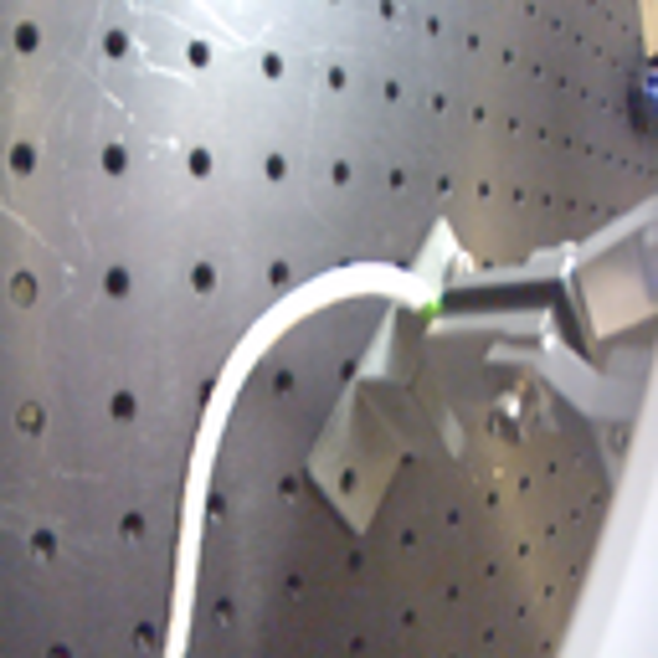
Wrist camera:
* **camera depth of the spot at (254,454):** 16.2 cm
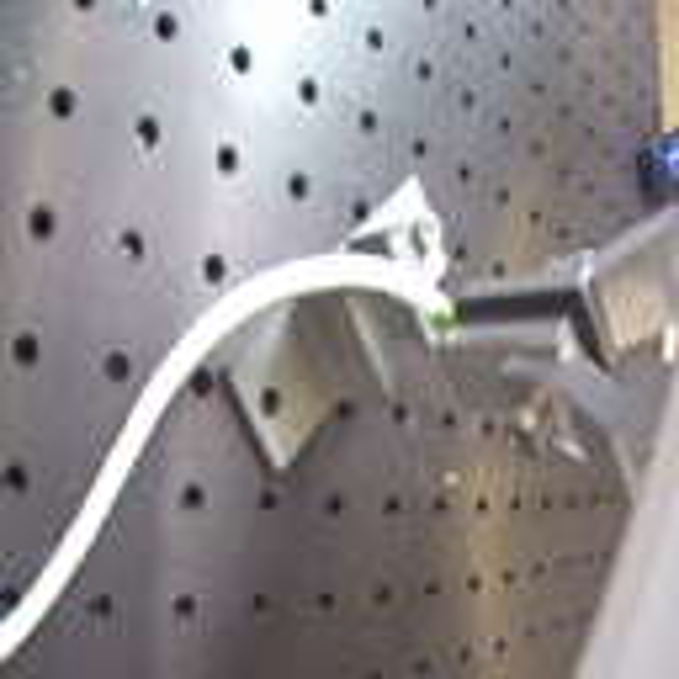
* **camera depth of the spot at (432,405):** 21.0 cm
